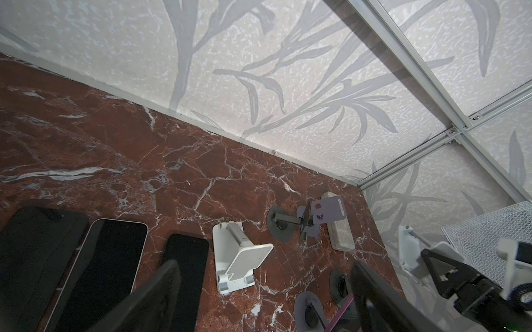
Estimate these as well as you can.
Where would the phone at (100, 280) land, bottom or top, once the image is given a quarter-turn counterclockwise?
bottom
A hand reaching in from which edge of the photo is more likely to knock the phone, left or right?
left
